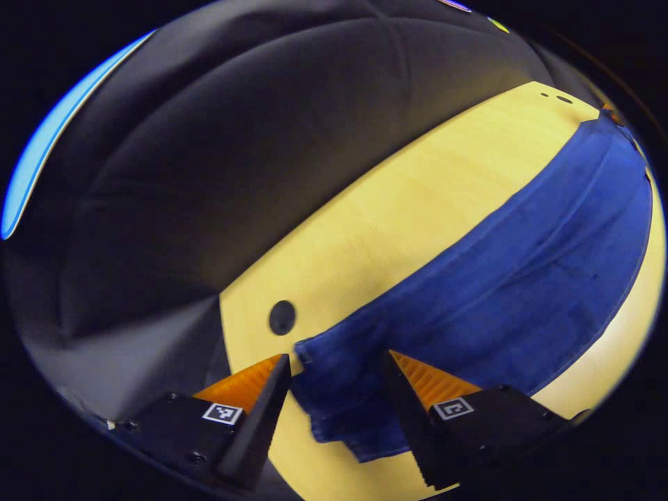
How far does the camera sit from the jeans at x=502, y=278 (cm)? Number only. 18.3
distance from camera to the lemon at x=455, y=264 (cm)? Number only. no lemon visible
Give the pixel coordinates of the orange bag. no orange bag visible
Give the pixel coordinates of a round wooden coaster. no round wooden coaster visible
